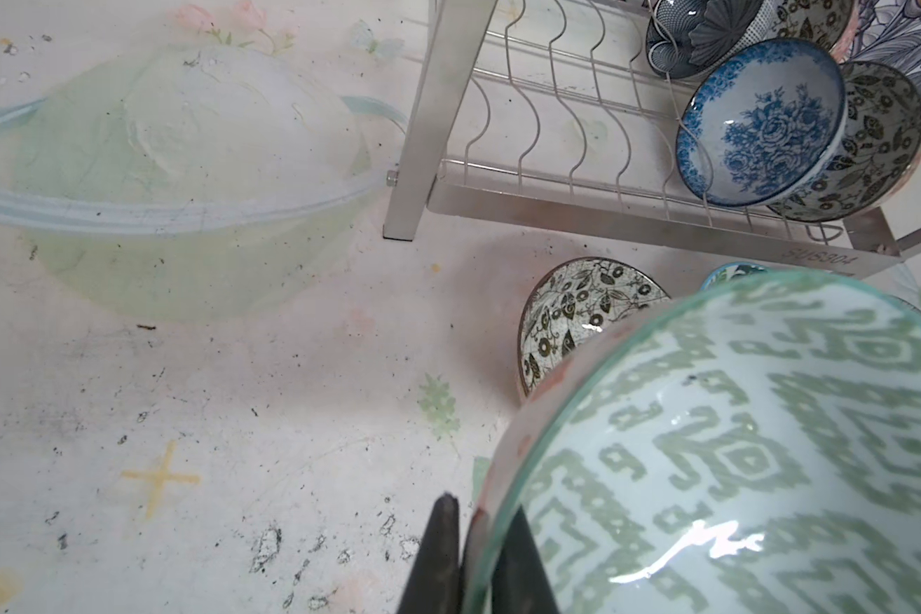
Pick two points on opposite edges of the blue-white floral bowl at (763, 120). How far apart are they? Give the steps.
Physical span ≈ 10.3 cm
Edges: (717, 69), (804, 178)
Span in the image = sqrt((804 - 717)^2 + (178 - 69)^2) = 139 px
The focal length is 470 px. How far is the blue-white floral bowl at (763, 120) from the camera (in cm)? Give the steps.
Depth = focal length * physical span / span in the image = 470 * 10.3 / 139 = 34.8 cm
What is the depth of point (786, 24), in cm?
45.1
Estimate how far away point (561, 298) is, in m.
0.300
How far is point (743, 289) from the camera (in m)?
0.090
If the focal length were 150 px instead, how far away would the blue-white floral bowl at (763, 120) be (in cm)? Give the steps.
Depth = focal length * physical span / span in the image = 150 * 10.3 / 139 = 11.1 cm
